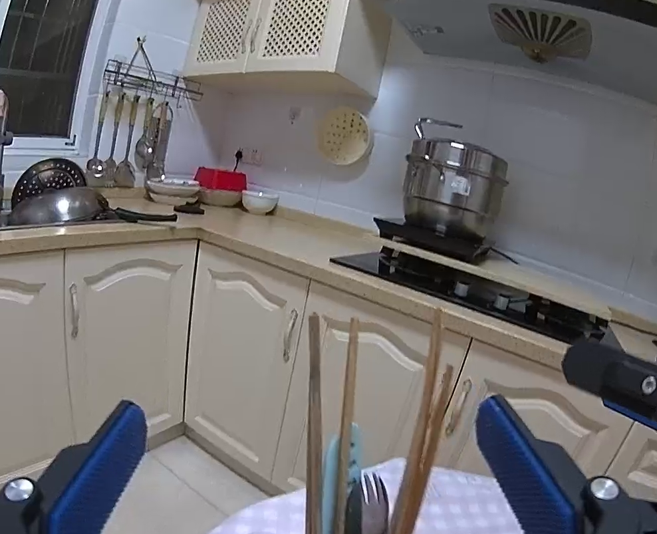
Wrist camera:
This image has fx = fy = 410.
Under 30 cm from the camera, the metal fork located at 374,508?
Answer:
Yes.
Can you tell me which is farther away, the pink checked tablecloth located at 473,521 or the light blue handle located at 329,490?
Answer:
pink checked tablecloth
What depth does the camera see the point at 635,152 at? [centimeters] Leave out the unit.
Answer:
100.3
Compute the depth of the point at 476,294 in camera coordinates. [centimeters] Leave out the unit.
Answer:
89.4
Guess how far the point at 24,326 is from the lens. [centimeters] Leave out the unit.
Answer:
74.4
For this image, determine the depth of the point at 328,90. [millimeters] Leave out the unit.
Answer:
1470
